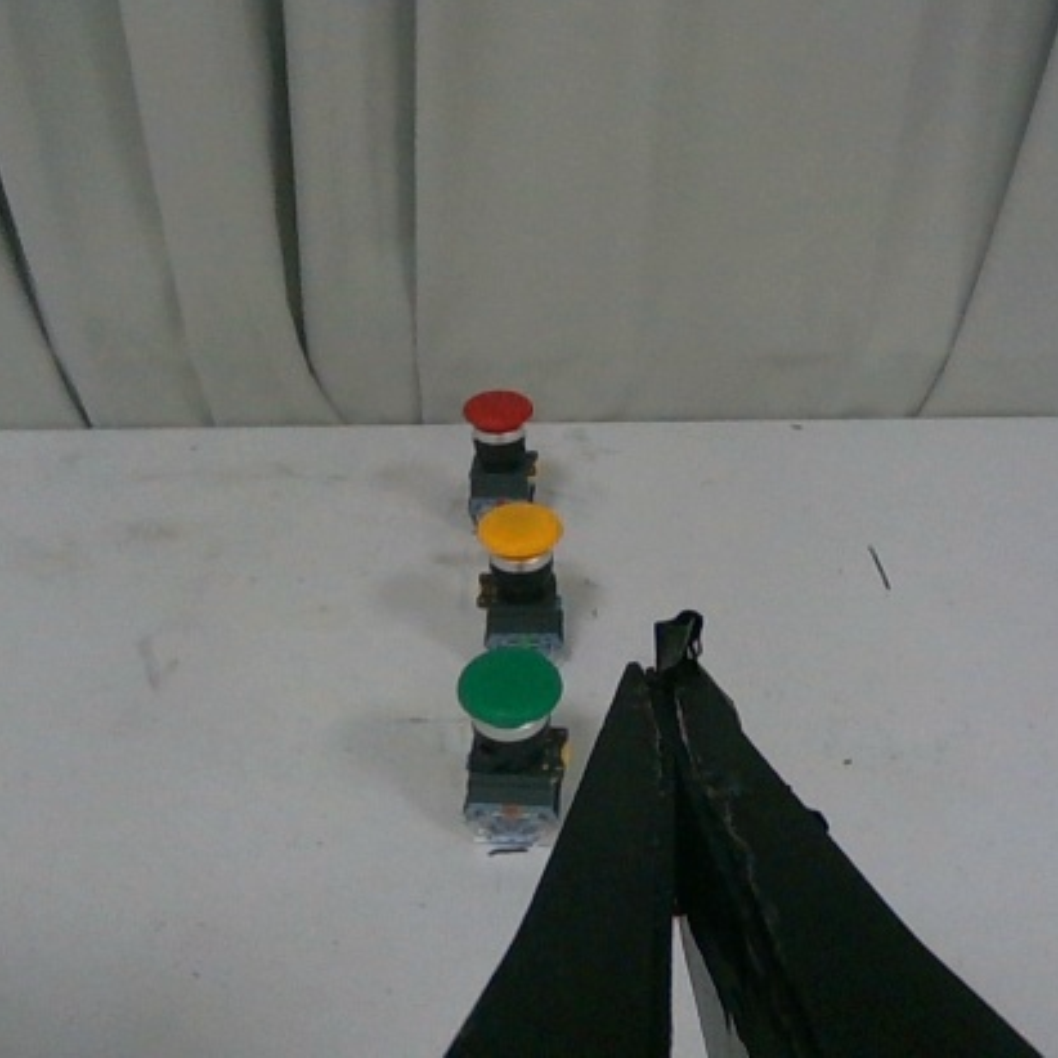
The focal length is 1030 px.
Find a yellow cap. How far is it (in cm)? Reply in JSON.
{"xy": [518, 531], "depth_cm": 45.1}
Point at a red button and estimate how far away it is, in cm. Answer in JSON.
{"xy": [495, 413], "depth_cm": 54.9}
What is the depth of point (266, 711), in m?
0.463
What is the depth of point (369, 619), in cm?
52.0
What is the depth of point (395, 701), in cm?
46.9
